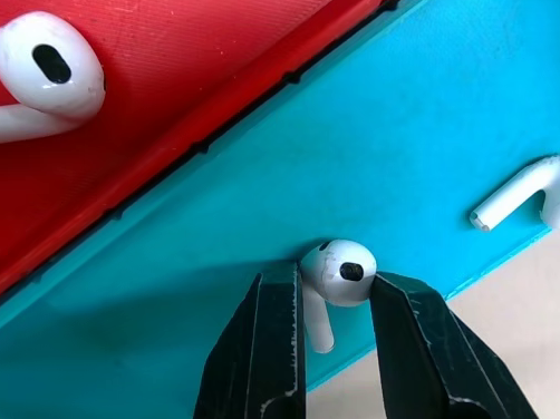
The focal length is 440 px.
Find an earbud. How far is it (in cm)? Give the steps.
Position in the image: (45, 62)
Edges: (15, 18), (32, 137)
Apparent size = √((32 − 15)² + (137 − 18)²) = 120 px
Real size ≈ 1.9 cm
Distance = focal length × real size / apparent size = 440 × 1.9 / 120 = 7.0 cm
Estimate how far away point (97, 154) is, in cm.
8.3
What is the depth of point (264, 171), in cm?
8.6
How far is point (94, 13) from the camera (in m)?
0.07
